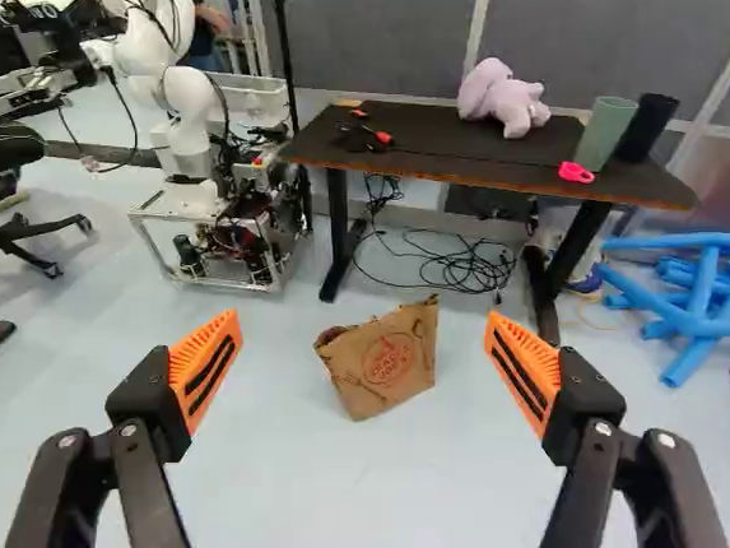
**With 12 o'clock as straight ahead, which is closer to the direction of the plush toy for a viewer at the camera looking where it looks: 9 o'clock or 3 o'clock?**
3 o'clock

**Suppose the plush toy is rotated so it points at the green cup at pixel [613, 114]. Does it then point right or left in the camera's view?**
right

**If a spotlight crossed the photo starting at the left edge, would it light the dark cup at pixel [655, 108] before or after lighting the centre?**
after

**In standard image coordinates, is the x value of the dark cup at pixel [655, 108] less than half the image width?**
no

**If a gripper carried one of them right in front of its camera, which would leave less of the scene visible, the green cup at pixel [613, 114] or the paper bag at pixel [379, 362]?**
the paper bag

